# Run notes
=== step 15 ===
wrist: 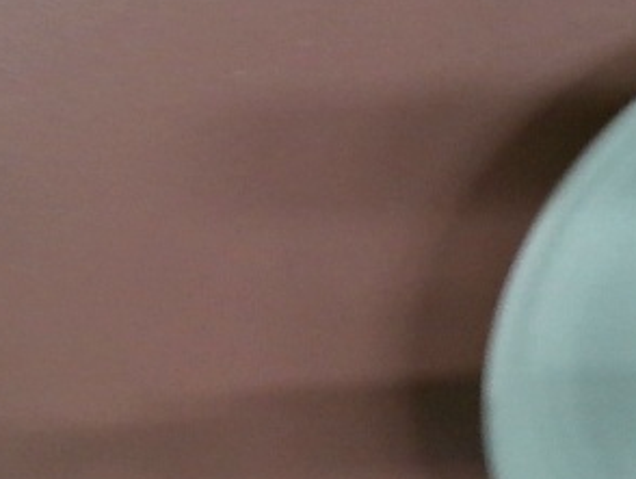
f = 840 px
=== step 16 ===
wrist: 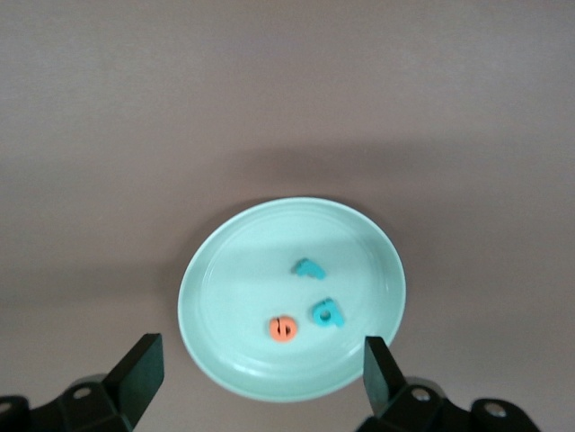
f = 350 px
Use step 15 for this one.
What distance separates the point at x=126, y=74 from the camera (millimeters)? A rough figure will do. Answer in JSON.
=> {"value_mm": 218}
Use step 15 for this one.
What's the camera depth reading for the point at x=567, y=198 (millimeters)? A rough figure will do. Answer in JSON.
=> {"value_mm": 201}
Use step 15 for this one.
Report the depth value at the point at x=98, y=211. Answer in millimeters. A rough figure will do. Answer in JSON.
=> {"value_mm": 228}
